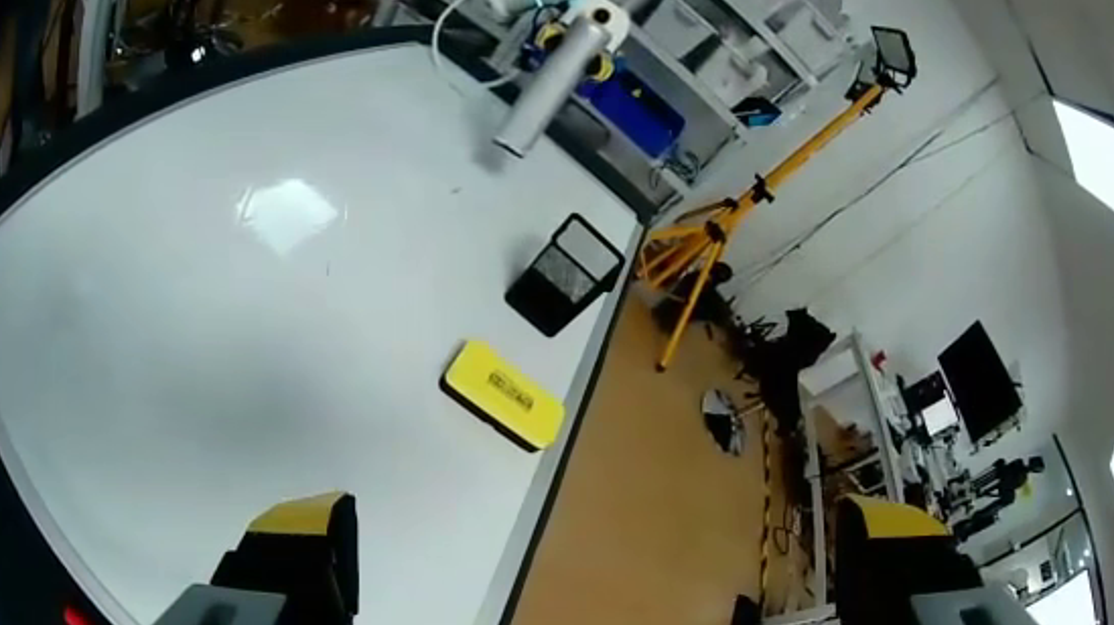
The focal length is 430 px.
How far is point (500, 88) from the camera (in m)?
0.754
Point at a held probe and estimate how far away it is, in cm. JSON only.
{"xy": [532, 96], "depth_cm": 44.3}
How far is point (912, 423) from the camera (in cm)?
179.6
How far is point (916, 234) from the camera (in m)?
2.214
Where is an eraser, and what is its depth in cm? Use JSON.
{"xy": [502, 396], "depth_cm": 35.3}
